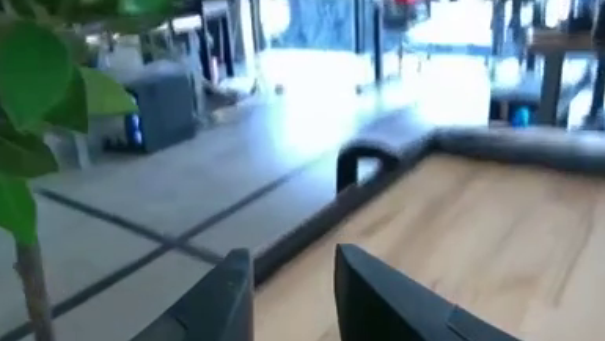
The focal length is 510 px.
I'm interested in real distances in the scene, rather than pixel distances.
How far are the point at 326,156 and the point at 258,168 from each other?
18.56 inches

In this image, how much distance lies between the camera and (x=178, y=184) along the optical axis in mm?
3078

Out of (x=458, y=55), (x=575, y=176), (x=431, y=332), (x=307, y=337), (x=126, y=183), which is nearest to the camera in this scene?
(x=431, y=332)

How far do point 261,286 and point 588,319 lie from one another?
11.57 inches

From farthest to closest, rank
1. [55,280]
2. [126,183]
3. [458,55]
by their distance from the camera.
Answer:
[458,55] > [126,183] > [55,280]

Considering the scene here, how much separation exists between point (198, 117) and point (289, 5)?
1685 mm

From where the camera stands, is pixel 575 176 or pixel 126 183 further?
pixel 126 183

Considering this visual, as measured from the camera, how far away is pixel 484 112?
3419 millimetres

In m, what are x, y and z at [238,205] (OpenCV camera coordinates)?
(-0.358, 0.190, 2.763)

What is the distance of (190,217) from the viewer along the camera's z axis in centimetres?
263.9

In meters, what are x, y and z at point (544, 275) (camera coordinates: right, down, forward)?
(0.237, 0.105, 0.529)

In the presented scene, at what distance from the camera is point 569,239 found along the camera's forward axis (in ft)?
1.948

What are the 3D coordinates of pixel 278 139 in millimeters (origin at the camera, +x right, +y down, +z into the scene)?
(-187, -232, 3807)

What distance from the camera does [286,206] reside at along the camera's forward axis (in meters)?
2.719

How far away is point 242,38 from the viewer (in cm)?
514.7

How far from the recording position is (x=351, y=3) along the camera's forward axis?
16.170 feet

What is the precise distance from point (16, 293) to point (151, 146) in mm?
1837

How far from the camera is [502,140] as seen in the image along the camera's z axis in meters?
0.835

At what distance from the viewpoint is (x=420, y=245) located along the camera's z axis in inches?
23.38

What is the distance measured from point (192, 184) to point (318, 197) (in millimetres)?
799

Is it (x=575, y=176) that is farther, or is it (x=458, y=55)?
(x=458, y=55)

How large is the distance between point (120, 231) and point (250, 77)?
2939 millimetres
